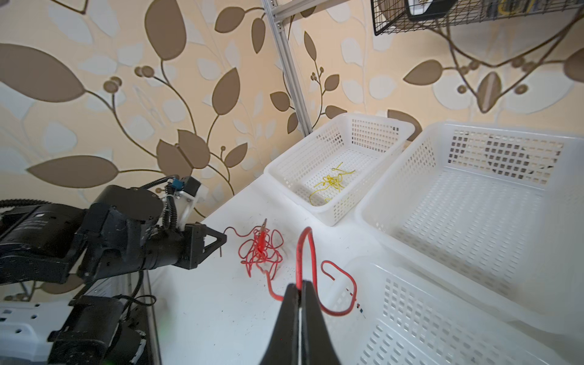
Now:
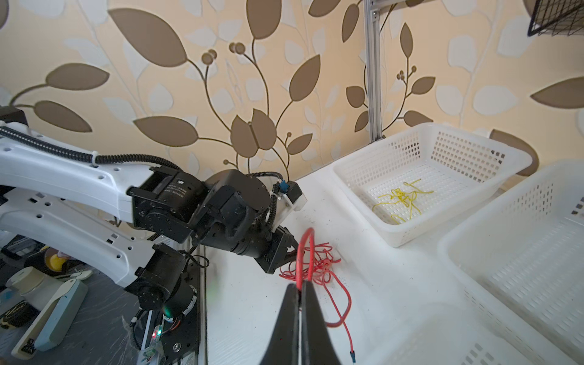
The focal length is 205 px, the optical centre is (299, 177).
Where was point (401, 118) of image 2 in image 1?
[324, 113]
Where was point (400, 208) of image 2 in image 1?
[333, 191]
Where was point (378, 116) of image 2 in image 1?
[305, 115]
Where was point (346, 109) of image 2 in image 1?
[275, 114]
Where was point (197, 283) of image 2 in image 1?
[145, 325]
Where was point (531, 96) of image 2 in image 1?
[403, 79]
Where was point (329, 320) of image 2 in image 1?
hidden
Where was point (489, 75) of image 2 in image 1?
[374, 67]
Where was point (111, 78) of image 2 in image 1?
out of view
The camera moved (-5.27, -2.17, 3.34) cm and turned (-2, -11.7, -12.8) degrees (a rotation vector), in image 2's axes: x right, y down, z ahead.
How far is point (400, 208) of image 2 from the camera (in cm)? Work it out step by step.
Match in image 1: (333, 191)
Lens distortion: small
With the camera's turn undone = (333, 191) rotated by (2, 11.7, 12.8) degrees = (374, 197)
Parallax in x = 374 - 400 = -26 px
Pixels from centre = 374 - 299 = 75 px
Depth = (focal length * move right - pixels from centre * move ahead) / parallax = (205 * (-5.27) - 75 * 3.34) / (-26) = (-1080.35 - 250.5) / (-26) = -1330.85 / (-26) = 51.2 cm
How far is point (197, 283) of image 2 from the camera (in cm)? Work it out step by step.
Match in image 1: (145, 325)
Lens distortion: small, but non-square pixels can throw off triangulation
Depth by eye ≈ 48.5 cm
